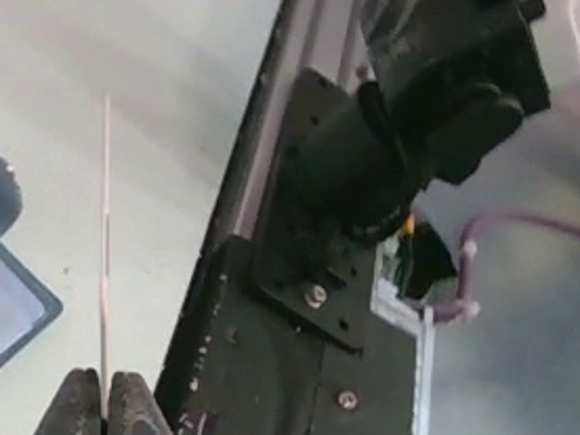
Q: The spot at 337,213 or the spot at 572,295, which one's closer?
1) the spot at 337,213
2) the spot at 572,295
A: 1
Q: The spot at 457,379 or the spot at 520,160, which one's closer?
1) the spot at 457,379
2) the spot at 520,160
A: 1
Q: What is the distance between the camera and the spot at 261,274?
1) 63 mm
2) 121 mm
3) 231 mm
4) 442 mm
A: 4
